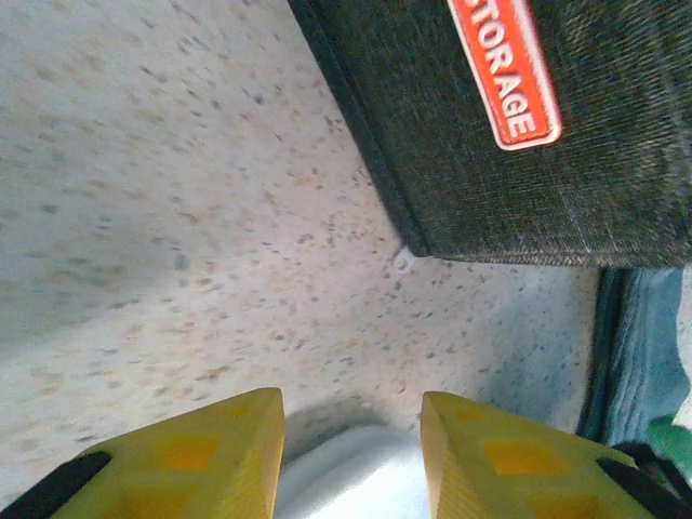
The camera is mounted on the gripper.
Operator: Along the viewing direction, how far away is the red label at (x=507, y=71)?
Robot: 4.0 in
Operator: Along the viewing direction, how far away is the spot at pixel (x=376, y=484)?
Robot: 5.9 in
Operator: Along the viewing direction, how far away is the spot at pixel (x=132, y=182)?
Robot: 5.1 in
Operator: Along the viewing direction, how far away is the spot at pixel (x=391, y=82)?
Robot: 5.2 in
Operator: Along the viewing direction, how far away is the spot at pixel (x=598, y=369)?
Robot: 9.3 in
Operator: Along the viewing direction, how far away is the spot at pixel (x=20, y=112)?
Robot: 4.5 in
